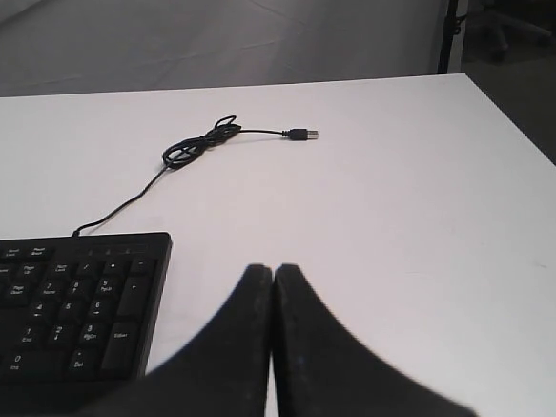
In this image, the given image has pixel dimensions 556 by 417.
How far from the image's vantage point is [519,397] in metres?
0.285

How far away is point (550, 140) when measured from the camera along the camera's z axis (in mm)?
1904

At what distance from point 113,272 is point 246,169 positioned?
0.198 metres

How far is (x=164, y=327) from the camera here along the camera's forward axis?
13.00 inches

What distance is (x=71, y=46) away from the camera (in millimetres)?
1048

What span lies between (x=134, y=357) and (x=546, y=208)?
14.36 inches

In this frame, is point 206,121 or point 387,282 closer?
point 387,282

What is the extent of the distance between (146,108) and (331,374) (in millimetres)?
602

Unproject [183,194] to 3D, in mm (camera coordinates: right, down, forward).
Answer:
(-93, -14, 459)

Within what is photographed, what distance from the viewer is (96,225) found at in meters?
0.421

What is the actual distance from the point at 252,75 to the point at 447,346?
36.67 inches

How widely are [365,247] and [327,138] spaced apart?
189 millimetres

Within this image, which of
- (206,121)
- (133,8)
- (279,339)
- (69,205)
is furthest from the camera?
(133,8)

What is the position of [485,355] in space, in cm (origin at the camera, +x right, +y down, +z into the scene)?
(13.2, 9.3, 30.8)

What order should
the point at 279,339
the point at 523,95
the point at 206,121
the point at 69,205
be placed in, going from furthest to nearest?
1. the point at 523,95
2. the point at 206,121
3. the point at 69,205
4. the point at 279,339

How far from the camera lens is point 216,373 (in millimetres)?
67

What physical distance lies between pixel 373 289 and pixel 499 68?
8.353 ft

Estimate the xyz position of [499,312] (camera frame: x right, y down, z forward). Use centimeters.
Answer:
(15.3, 7.2, 33.5)

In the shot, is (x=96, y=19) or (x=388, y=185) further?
(x=96, y=19)

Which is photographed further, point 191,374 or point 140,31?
point 140,31

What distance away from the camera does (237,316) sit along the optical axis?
8.8cm

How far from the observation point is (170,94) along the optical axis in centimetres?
65.3

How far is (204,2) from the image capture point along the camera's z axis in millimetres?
1027
